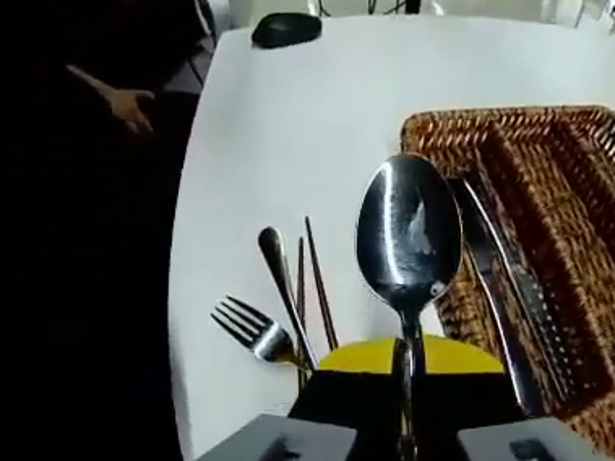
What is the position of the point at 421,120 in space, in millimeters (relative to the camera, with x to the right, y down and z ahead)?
(91, -89, 257)

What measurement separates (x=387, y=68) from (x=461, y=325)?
12.43 inches

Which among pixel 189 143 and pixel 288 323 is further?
pixel 189 143

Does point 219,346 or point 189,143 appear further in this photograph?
point 189,143

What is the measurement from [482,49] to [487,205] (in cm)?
28.5

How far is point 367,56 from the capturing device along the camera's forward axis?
392 millimetres

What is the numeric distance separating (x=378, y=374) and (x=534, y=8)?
3.458 meters

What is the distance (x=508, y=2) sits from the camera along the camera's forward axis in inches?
84.33

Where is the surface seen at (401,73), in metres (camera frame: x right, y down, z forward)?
(0.107, -0.188, 0.368)

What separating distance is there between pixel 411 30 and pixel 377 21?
0.055 meters

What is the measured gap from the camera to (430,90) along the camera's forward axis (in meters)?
0.348

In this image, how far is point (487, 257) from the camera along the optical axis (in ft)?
0.772

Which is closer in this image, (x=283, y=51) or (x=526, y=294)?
(x=526, y=294)

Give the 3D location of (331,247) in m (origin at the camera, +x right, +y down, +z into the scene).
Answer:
(0.018, 0.013, 0.263)

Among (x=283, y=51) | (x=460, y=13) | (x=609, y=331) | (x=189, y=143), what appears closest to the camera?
(x=609, y=331)

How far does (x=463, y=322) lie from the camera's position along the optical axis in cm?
18.5

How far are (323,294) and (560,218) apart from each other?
213mm

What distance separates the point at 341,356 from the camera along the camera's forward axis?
10.3 cm

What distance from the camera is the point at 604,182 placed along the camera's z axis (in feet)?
0.676

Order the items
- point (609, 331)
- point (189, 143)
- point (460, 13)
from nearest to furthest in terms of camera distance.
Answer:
point (609, 331) → point (189, 143) → point (460, 13)

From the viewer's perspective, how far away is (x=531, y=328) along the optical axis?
0.200m

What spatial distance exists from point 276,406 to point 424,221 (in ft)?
0.518

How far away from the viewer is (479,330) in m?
0.171
